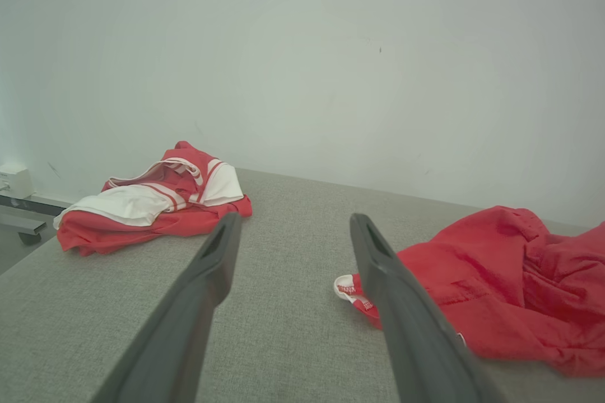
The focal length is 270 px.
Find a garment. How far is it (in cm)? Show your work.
Pixel: (171, 202)
Edges: (60, 241), (234, 170)
Size in the image = √((234 − 60)² + (241 − 170)²) = 188 px
Actual size ≈ 21.6 cm
Depth = focal length × actual size / size in the image = 270 × 21.6 / 188 = 31.0 cm
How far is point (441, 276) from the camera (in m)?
0.273
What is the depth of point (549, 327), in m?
0.217
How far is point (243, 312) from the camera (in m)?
0.242
